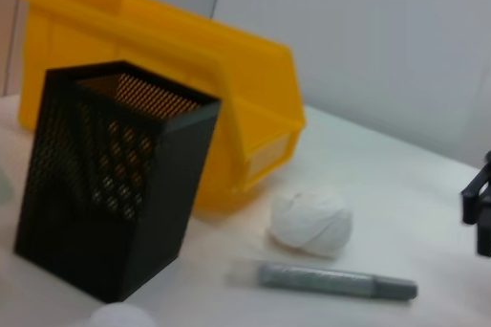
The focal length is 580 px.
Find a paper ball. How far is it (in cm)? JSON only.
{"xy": [312, 220], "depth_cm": 40.0}
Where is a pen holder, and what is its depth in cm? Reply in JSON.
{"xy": [111, 177], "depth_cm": 29.4}
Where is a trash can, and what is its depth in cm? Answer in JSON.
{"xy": [168, 52], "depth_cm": 41.2}
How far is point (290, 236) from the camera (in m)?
0.400
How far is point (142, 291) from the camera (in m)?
0.326
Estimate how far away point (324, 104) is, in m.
0.860
